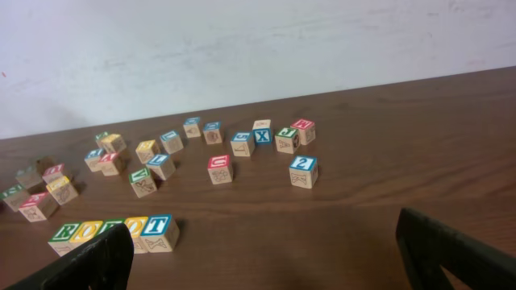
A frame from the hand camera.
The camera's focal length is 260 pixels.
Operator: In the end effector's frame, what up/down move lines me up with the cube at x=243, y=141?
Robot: The gripper's vertical error to the cube at x=243, y=141, expressed in its own frame, is 101 millimeters down.
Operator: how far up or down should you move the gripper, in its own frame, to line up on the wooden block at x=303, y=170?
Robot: For the arm to point straight at the wooden block at x=303, y=170, its up/down shift in gripper coordinates is 98 millimeters down.
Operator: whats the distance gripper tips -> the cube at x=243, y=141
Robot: The cube at x=243, y=141 lies roughly 332 millimeters from the fingertips.
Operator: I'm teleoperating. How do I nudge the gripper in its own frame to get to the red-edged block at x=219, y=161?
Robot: In the end effector's own frame, reaching the red-edged block at x=219, y=161 takes a move of 55 millimeters to the left, 113 millimeters down and 269 millimeters forward.
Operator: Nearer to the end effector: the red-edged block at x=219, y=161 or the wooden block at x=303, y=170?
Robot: Between the wooden block at x=303, y=170 and the red-edged block at x=219, y=161, my fingertips are closest to the wooden block.
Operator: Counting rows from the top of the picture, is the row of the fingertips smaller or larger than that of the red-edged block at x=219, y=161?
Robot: The row number is larger for the fingertips.
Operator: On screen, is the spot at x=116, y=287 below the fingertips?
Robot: Yes.
